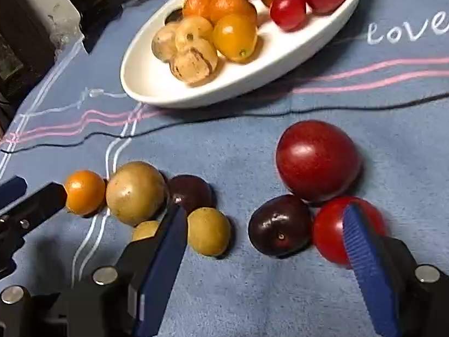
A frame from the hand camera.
check: width of the dark plum at 280,224 < 2 cm? -> Nope.
So how far away from us is the big red plum at 318,161 in this picture? -> 14.9 cm.
